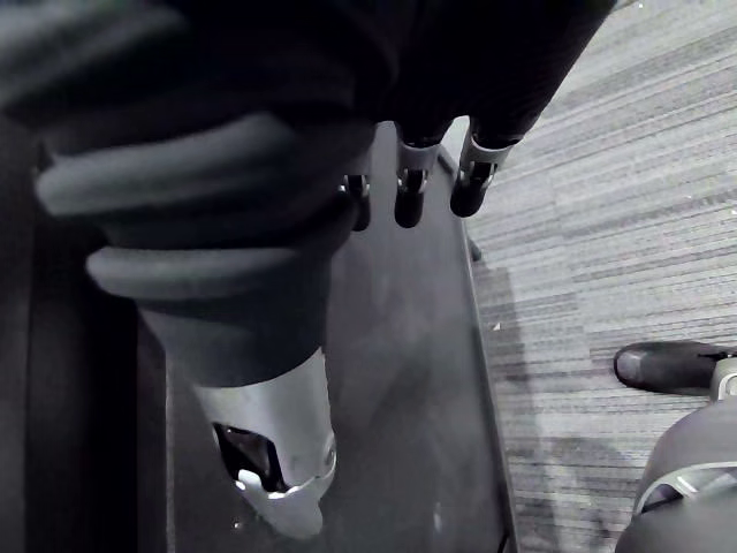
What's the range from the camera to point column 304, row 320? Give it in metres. 0.062 m
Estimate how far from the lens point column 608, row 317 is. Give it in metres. 0.542 m
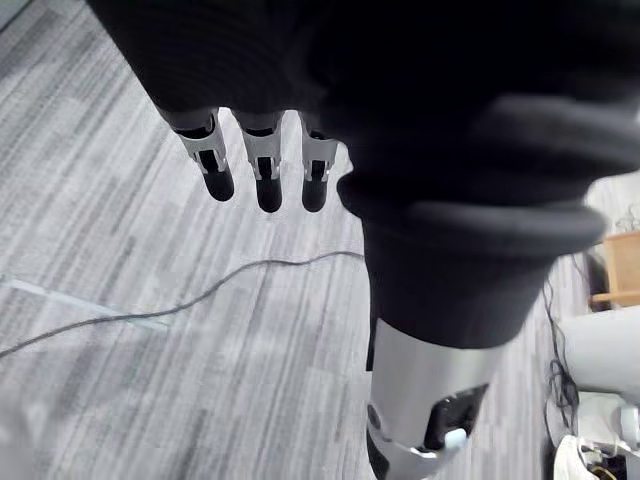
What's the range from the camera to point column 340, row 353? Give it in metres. 0.731 m
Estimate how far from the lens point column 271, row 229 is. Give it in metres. 0.708 m
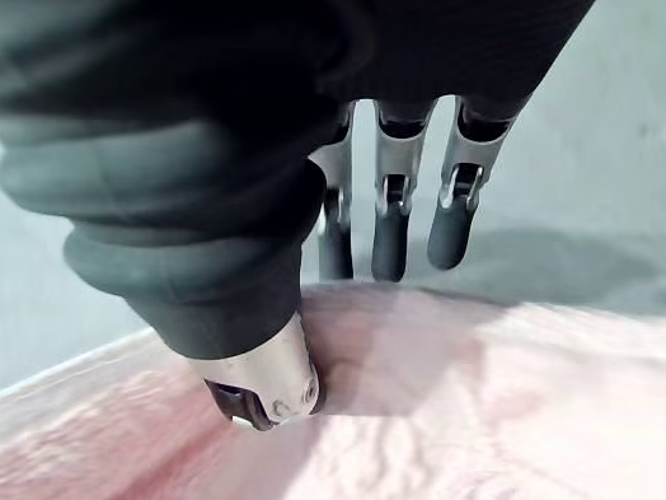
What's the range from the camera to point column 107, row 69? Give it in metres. 0.039 m
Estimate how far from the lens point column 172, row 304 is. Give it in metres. 0.058 m
